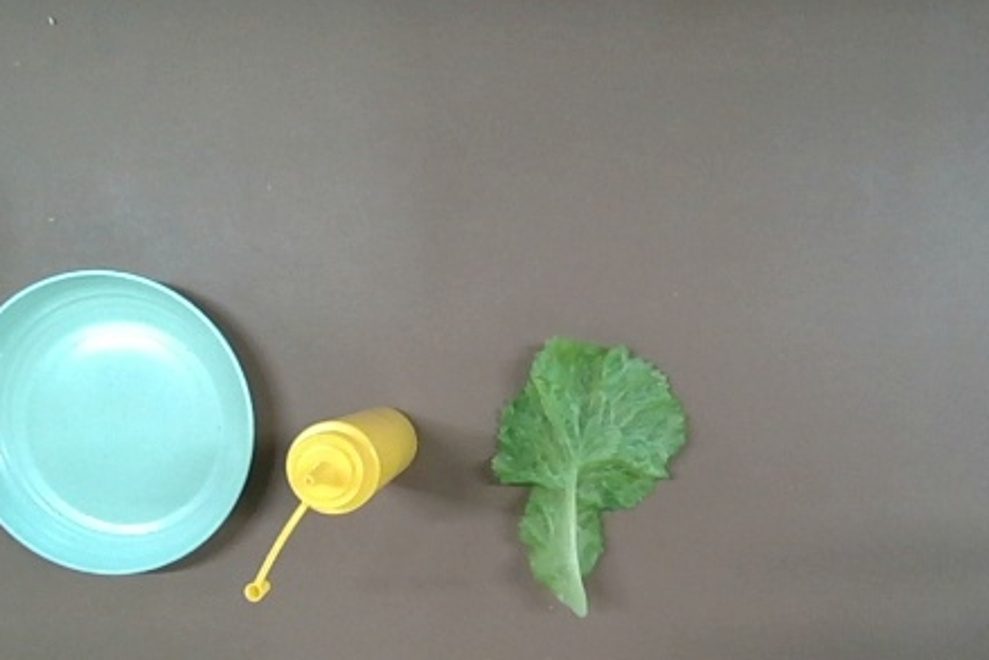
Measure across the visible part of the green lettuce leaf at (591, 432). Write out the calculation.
Physical span ≈ 13.9 cm
Edges: (525, 543), (636, 358)
Span in the image = √((636 - 525)² + (543 - 358)²) = 216 px
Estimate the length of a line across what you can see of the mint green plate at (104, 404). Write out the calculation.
Physical span ≈ 19.8 cm
Edges: (104, 271), (104, 573)
Span in the image = 573 - 271 = 302 px
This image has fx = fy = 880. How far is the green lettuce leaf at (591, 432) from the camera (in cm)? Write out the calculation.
Depth = focal length · physical span / span in the image = 880 · 13.9 / 216 = 56.6 cm
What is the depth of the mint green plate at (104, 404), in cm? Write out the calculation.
Depth = focal length · physical span / span in the image = 880 · 19.8 / 302 = 57.7 cm
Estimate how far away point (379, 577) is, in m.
0.59
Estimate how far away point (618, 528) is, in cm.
58.1
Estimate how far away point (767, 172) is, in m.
0.55
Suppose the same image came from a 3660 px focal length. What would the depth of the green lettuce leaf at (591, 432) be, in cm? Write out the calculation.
Depth = focal length · physical span / span in the image = 3660 · 13.9 / 216 = 235.5 cm
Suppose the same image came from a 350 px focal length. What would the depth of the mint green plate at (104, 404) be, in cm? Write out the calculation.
Depth = focal length · physical span / span in the image = 350 · 19.8 / 302 = 22.9 cm
